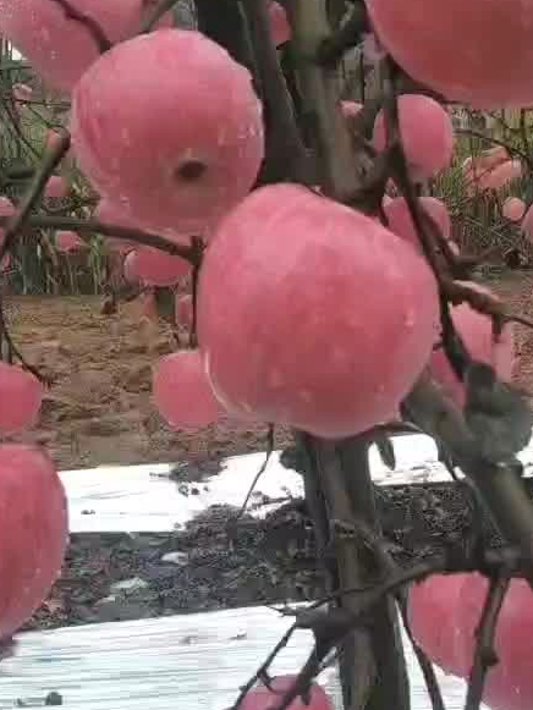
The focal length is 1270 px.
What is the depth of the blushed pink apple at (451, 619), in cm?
60.7
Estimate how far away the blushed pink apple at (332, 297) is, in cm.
35.6
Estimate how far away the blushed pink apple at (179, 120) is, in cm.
38.1
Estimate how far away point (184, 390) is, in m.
1.04
